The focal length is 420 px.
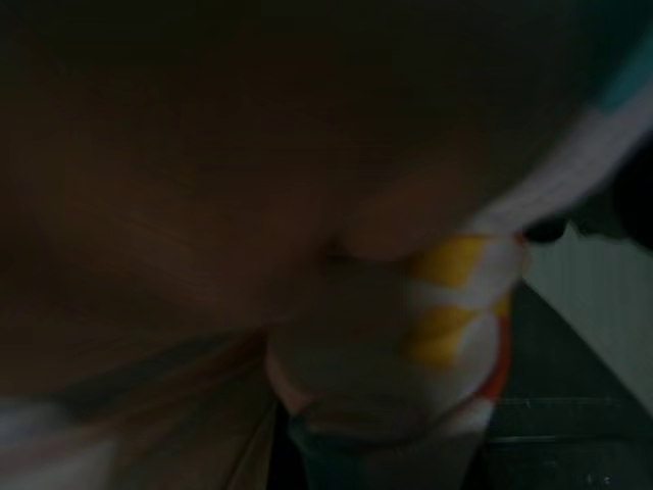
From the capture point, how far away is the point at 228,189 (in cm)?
6.7

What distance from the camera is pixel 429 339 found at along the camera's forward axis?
0.061m
